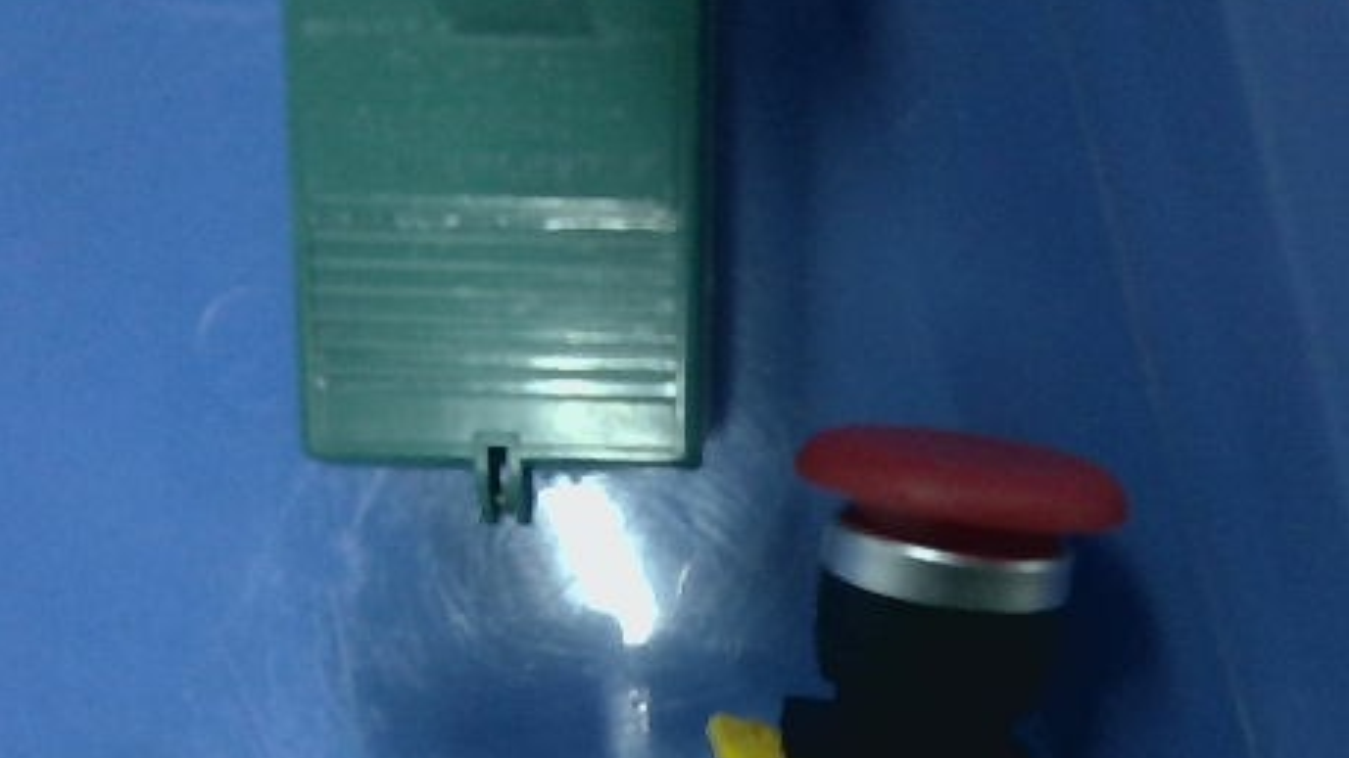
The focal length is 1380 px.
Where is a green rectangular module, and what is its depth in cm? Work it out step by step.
Location: (495, 27)
Edges: (295, 190), (703, 190)
Size in the image = 703 - 295 = 408 px
Actual size ≈ 3.9 cm
Distance from the camera = focal length · actual size / size in the image = 1380 · 3.9 / 408 = 13.2 cm
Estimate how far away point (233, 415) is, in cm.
16.6
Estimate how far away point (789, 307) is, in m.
0.163
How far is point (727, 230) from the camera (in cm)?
16.1
